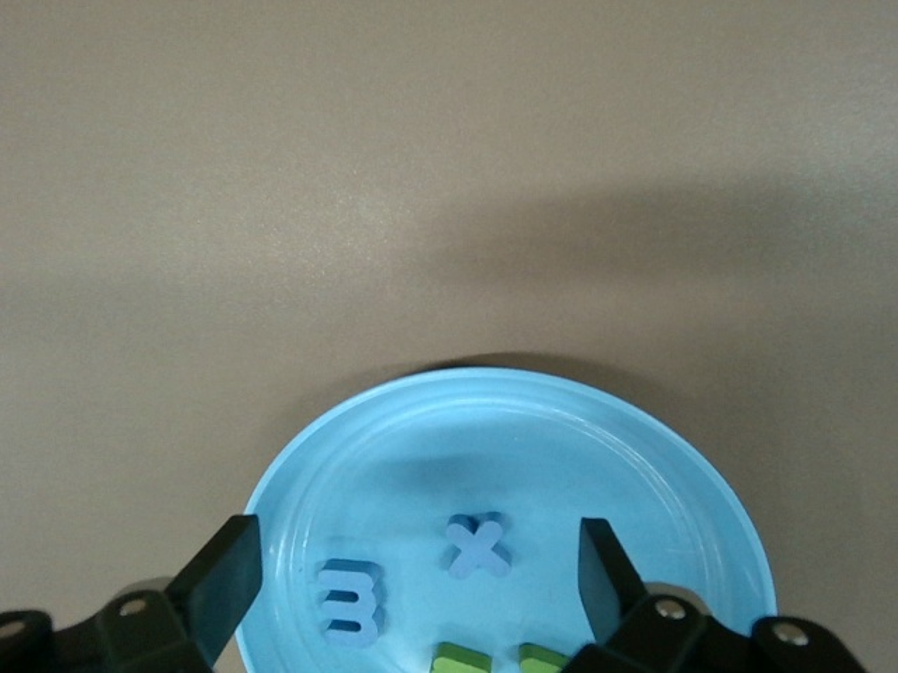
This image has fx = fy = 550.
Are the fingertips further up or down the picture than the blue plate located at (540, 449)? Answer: Down.
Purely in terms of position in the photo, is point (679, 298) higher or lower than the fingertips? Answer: Higher.
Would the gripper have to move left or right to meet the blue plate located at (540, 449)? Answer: Right.
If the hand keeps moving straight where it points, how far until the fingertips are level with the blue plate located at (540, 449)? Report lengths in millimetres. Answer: 43 mm.
